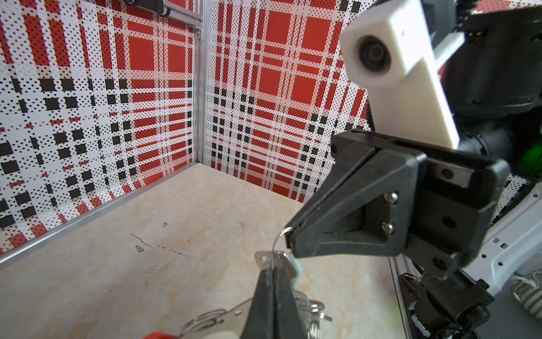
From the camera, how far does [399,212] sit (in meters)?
0.118

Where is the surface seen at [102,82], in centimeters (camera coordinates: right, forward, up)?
(-38.6, 45.2, 18.7)

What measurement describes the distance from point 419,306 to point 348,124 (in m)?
0.444

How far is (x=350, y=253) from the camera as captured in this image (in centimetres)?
12.5

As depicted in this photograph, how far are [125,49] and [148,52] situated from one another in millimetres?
61

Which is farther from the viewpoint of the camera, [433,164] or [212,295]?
[212,295]

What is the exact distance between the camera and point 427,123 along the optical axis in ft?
0.374

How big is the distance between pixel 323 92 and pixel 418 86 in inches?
20.76

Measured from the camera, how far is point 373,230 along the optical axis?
0.133 m

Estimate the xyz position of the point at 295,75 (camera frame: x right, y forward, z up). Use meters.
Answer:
(0.077, 0.602, 0.272)

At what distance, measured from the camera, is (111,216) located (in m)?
0.481

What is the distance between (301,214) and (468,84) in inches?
5.94

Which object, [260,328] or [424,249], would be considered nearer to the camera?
[260,328]

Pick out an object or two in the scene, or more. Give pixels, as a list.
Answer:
- pale teal tag (298, 268)
- keys (266, 260)

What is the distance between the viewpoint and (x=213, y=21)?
630 mm

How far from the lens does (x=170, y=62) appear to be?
0.591 meters

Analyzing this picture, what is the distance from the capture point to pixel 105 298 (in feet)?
1.100

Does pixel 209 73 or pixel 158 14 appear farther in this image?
pixel 209 73
